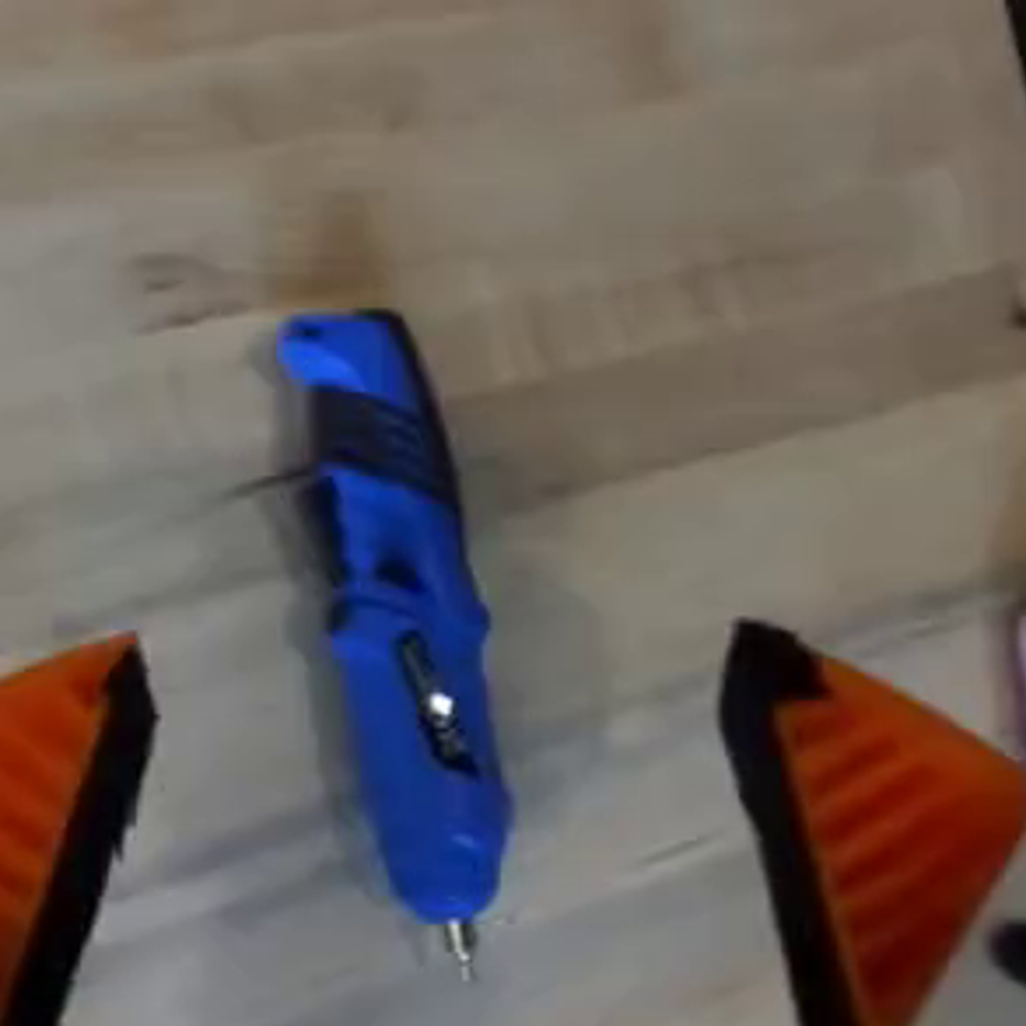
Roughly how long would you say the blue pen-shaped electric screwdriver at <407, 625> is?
22.3 centimeters.
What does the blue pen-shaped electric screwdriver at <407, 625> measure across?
5.1 centimeters.
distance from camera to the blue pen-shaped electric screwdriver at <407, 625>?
41.2 centimeters.
